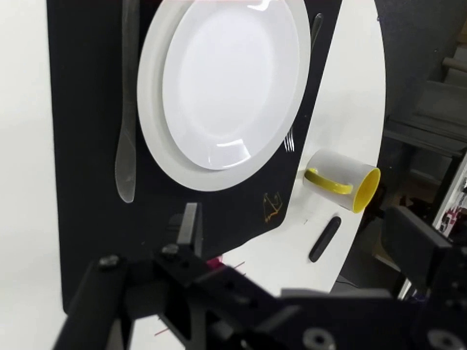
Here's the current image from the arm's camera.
How wide must the gripper open to fit around the mug at pixel (x=347, y=167), in centimeters? Tell me briefly.

Somewhere near 7.7 cm.

What's the depth to the plates at pixel (x=230, y=82), in centimeters? Tell me briefly.

Somewhere near 36.4 cm.

For this image, determine the depth of the mug at pixel (x=347, y=167). Measure in centimeters. Tell me briefly.

Somewhere near 54.1 cm.

